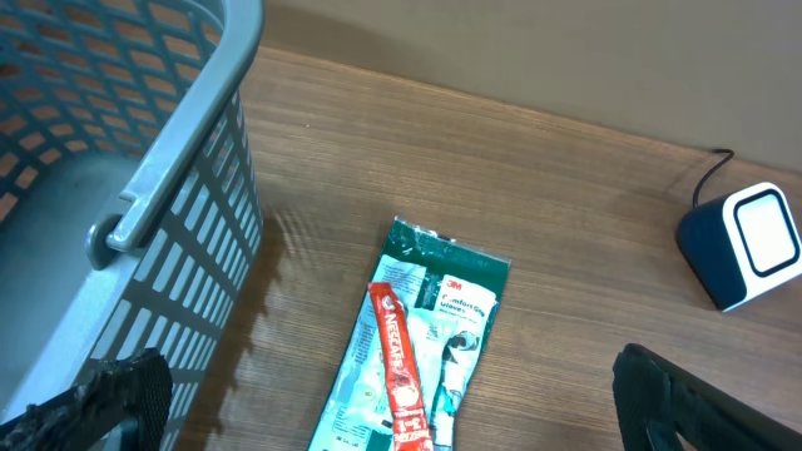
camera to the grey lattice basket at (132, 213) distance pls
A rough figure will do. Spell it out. fifteen centimetres
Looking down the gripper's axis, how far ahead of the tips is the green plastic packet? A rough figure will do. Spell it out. twenty-nine centimetres
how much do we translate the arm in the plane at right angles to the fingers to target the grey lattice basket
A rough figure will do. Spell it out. ten centimetres left, then one centimetre up
